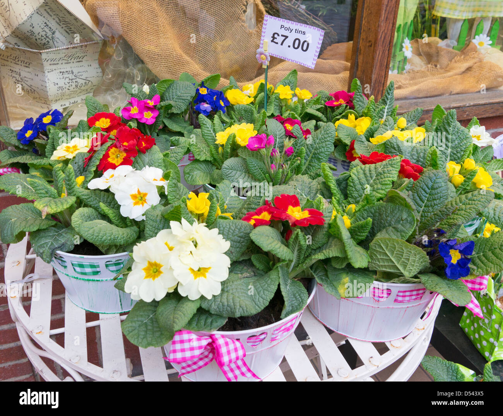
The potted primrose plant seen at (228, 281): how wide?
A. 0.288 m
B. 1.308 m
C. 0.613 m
A
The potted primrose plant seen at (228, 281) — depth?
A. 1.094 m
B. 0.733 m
B
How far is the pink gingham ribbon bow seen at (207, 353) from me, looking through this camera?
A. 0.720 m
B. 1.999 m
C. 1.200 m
A
